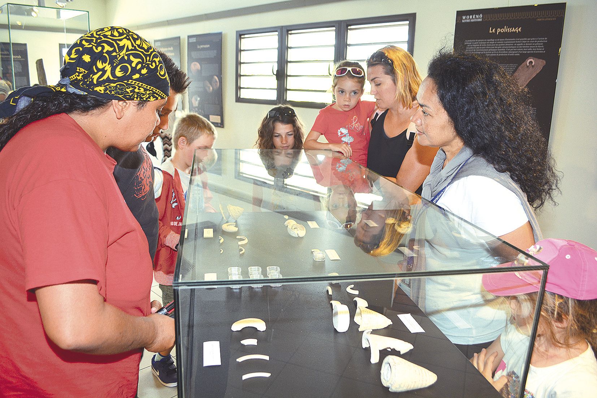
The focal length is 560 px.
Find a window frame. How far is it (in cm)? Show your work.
Position in the image: (338, 52)
Opposite edges: (236, 82), (415, 14)
Size in the image = √((415 - 236)² + (82 - 14)²) = 191 px
True size ≈ 129.6 cm
Distance = focal length · true size / size in the image = 560 · 129.6 / 191 = 380.0 cm
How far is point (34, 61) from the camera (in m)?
3.92
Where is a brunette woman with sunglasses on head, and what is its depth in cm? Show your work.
Position in the image: (396, 119)
Opposite edges: (389, 45), (405, 187)
Size in the image = √((405 - 389)² + (187 - 45)²) = 143 px
True size ≈ 54.1 cm
Distance = focal length · true size / size in the image = 560 · 54.1 / 143 = 211.9 cm
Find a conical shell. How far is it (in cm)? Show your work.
Position in the image: (405, 375)
Opposite edges: (381, 370), (435, 380)
Size in the image = √((435 - 381)² + (380 - 370)²) = 55 px
True size ≈ 10.3 cm
Distance = focal length · true size / size in the image = 560 · 10.3 / 55 = 104.9 cm
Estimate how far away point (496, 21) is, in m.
2.71
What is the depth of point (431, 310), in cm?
120.9
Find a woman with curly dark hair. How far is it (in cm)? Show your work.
Position in the image: (477, 189)
Opposite edges: (470, 356), (481, 58)
Size in the image = √((481 - 470)² + (356 - 58)²) = 298 px
True size ≈ 65.7 cm
Distance = focal length · true size / size in the image = 560 · 65.7 / 298 = 123.5 cm
